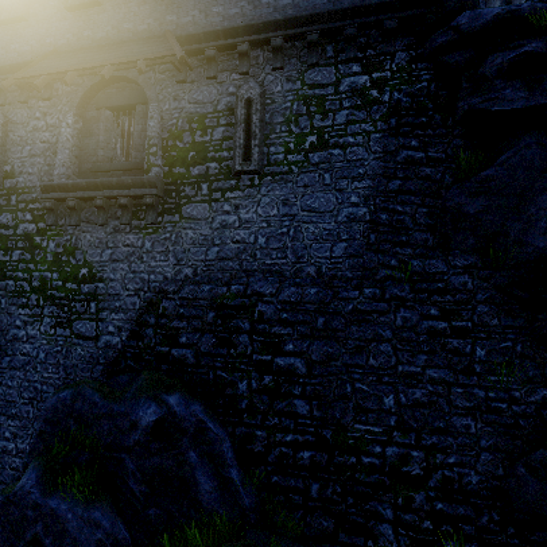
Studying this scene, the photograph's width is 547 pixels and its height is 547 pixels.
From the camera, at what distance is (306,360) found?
1079 centimetres

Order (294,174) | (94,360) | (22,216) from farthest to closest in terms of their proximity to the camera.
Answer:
1. (22,216)
2. (94,360)
3. (294,174)

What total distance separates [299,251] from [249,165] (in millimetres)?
2825

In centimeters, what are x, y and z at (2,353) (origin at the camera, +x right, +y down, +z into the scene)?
(-893, 262, 1341)

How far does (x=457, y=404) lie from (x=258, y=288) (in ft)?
17.2

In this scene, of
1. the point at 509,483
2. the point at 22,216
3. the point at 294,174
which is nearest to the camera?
the point at 509,483

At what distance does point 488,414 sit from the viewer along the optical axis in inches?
382

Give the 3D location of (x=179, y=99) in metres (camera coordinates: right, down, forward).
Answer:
(-2.90, -5.36, 12.84)

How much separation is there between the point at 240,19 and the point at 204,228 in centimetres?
612

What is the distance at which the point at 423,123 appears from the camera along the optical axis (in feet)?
36.5

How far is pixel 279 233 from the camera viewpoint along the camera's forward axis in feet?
38.8

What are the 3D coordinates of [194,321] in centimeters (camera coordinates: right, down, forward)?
(-219, 129, 1167)

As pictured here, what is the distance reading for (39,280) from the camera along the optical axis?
1335 centimetres

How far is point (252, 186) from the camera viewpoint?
12.1 m

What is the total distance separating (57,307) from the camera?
43.0 feet

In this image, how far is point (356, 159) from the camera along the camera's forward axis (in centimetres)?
1155

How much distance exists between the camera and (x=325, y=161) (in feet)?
38.5

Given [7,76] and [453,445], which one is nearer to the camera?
[453,445]

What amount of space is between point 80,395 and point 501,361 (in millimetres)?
9571

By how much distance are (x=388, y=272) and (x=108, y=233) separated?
27.2 ft

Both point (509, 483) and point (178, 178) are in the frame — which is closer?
point (509, 483)

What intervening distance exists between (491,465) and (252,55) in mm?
11878

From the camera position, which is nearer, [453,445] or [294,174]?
[453,445]
